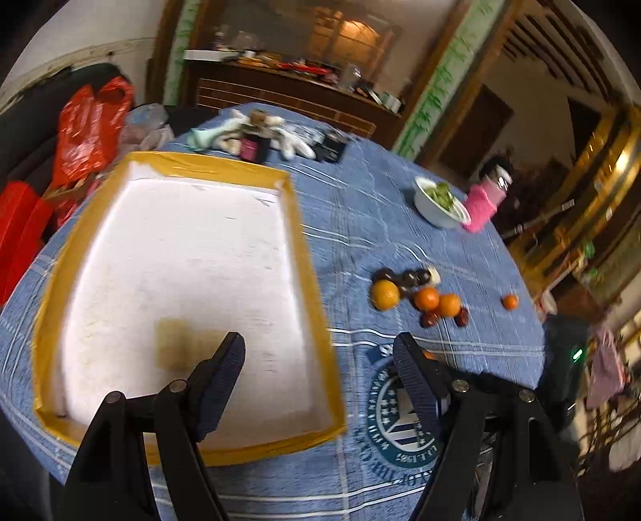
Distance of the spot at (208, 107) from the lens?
1.028 metres.
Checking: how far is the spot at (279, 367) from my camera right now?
0.192 metres.
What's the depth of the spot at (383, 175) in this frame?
0.536 metres.
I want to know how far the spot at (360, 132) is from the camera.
1.121 metres.
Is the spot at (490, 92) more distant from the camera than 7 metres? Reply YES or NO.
NO.
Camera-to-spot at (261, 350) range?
0.196 metres.
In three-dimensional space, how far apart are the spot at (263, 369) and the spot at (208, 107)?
1.396 metres.
